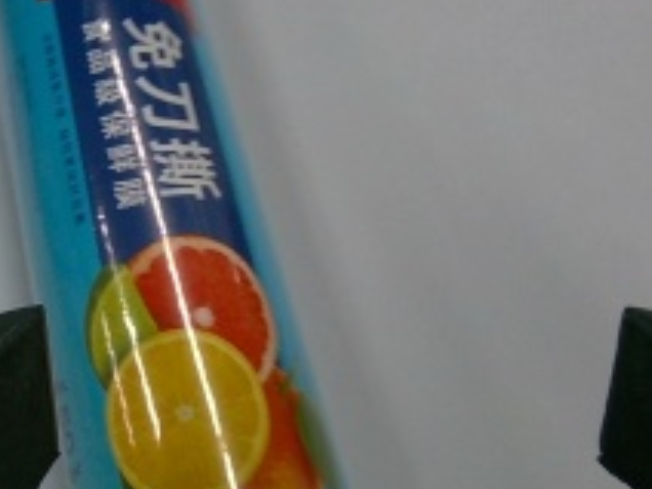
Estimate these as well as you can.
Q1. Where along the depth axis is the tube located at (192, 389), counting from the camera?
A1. 126 mm from the camera.

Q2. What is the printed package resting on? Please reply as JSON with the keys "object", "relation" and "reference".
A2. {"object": "printed package", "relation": "on", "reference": "pale grey-white surface"}

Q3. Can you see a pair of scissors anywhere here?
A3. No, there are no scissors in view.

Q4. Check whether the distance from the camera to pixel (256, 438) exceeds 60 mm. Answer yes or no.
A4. Yes

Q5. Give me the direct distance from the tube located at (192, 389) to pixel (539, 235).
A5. approx 151 mm

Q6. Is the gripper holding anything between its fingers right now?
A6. No, its two dark fingers are wide apart and nothing is gripped between them.

